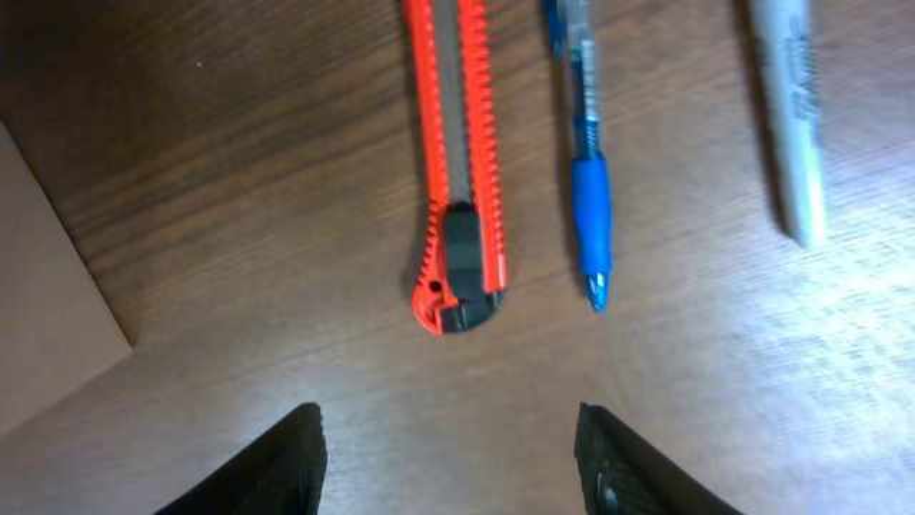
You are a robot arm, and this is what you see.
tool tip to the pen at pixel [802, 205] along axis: 7.2 centimeters
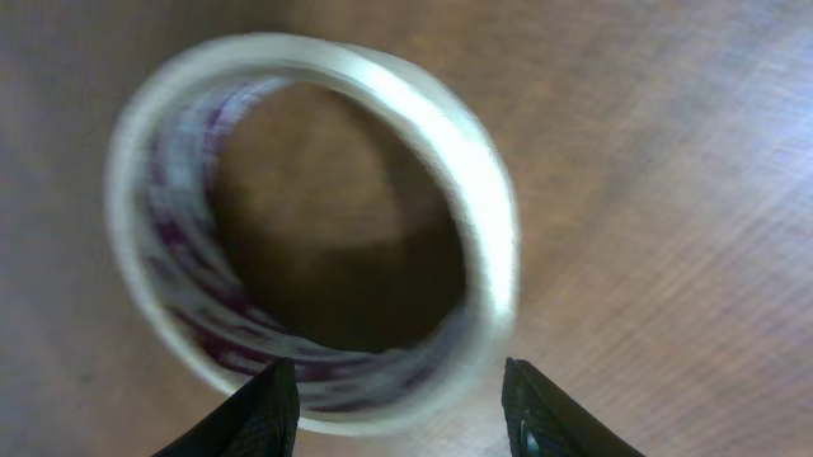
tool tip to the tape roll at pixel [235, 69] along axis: 0.6 centimeters
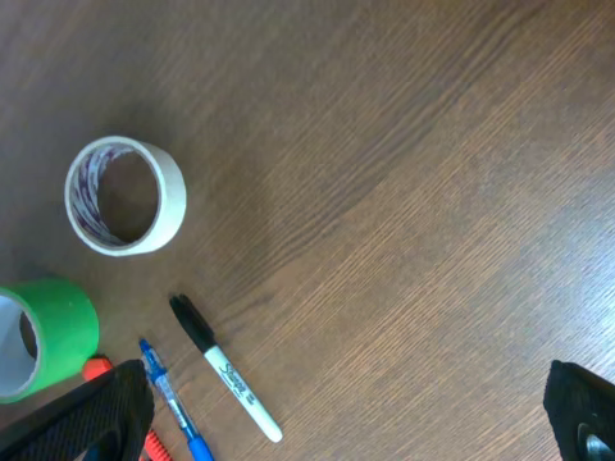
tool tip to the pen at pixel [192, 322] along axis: 19.2 centimeters
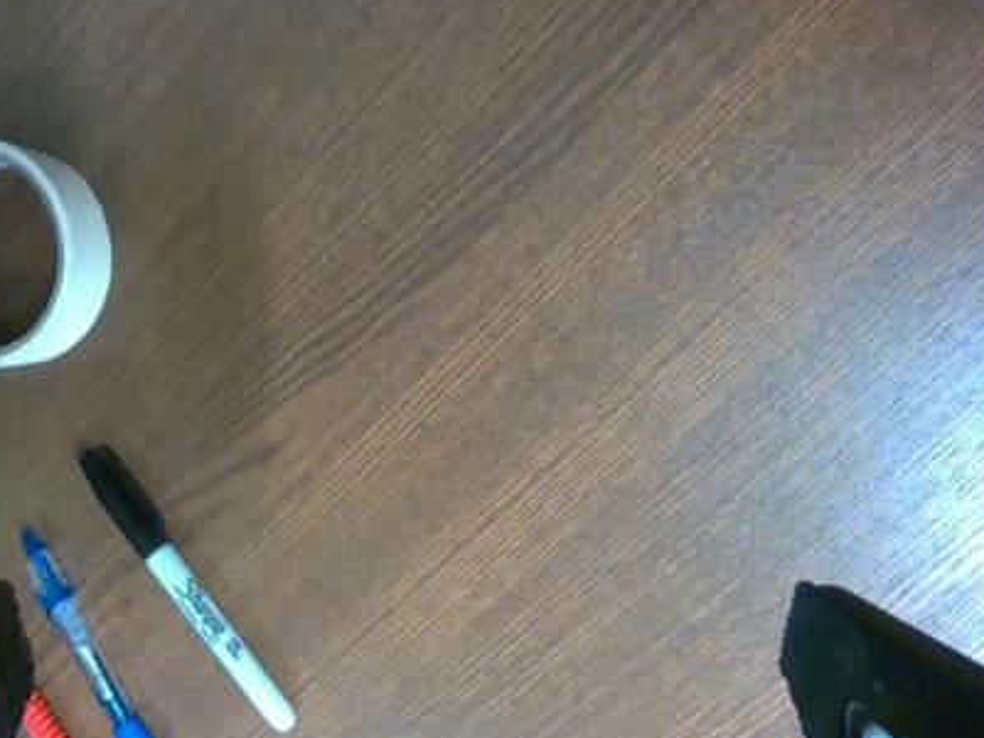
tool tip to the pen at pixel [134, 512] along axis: 18.9 centimeters
